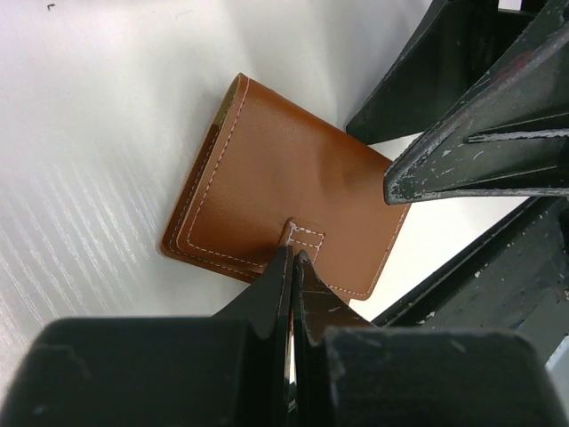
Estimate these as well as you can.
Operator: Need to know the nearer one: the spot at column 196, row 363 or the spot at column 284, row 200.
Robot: The spot at column 196, row 363 is nearer the lens.
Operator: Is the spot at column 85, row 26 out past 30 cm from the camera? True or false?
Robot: False
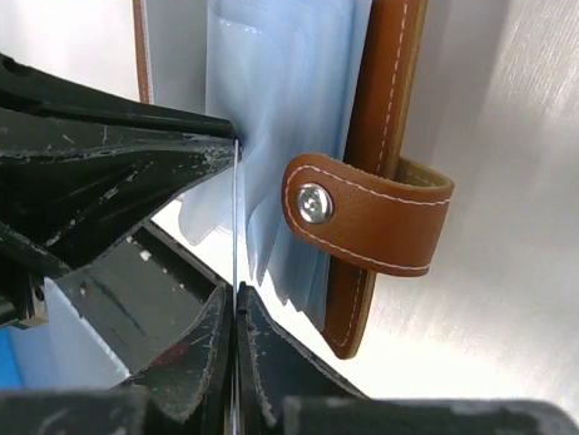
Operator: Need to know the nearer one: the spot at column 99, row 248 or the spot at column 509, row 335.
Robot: The spot at column 509, row 335 is nearer the lens.
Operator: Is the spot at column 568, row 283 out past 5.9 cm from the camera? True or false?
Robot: True
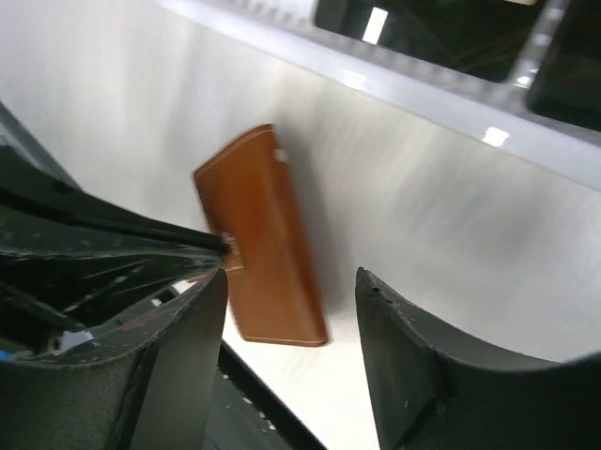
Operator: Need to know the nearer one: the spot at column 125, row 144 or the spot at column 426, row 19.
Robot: The spot at column 426, row 19 is nearer the lens.
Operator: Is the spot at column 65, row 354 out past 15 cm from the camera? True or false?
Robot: False
